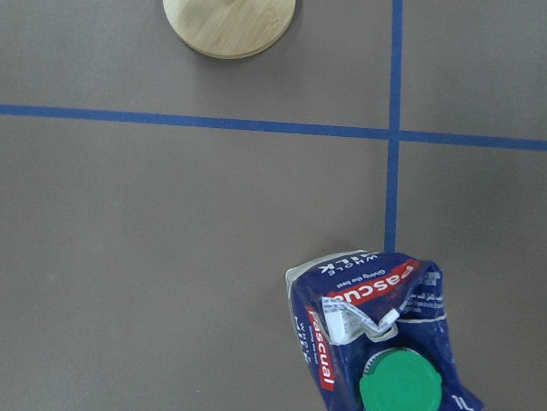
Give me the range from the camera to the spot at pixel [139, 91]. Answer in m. 0.395 m
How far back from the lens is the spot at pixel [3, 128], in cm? 39.4 cm
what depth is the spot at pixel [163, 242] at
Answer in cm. 37.9 cm
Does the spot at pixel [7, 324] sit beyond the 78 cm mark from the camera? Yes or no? no
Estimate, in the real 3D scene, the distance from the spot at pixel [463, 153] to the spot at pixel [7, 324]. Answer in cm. 44.1 cm
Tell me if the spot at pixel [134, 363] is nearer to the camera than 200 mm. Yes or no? no
